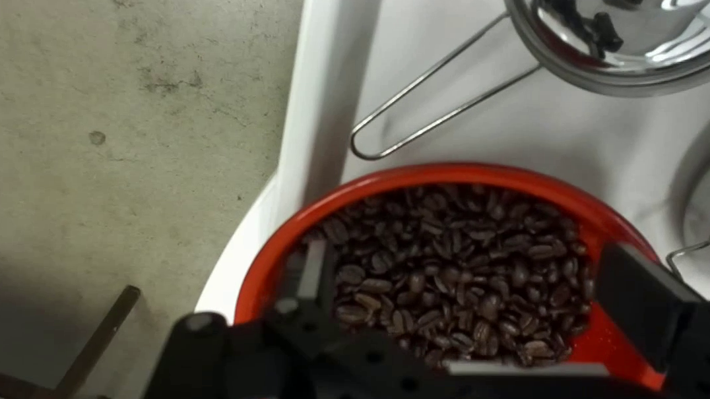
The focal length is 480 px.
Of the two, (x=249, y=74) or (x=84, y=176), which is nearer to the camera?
(x=249, y=74)

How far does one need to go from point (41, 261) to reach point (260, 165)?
65.3 cm

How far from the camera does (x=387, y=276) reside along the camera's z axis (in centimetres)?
20.6

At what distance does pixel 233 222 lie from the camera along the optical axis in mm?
1138

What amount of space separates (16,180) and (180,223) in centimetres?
38.7

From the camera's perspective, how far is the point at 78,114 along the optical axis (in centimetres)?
105.7

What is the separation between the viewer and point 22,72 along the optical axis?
1.032 metres

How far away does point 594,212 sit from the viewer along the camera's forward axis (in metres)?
0.163

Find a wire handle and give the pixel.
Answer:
[435, 68]

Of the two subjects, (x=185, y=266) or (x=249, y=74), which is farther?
(x=185, y=266)

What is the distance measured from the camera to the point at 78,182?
1.130 m

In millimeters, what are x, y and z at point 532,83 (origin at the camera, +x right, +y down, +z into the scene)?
(68, -44, 183)

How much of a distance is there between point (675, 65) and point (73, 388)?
1.186 meters

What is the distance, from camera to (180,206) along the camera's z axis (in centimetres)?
113.1

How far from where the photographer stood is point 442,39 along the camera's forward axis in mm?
180

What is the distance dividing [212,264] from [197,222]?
11.8 centimetres

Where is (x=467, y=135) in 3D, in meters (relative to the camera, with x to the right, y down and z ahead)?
(0.045, -0.026, 0.194)

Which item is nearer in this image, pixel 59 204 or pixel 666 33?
pixel 666 33
